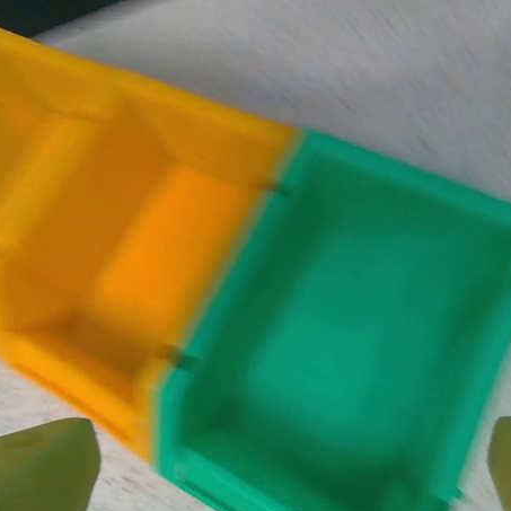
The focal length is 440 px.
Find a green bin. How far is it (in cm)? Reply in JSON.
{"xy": [363, 338], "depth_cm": 25.4}
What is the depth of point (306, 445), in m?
0.241
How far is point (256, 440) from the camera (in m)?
0.247
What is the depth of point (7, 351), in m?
0.250
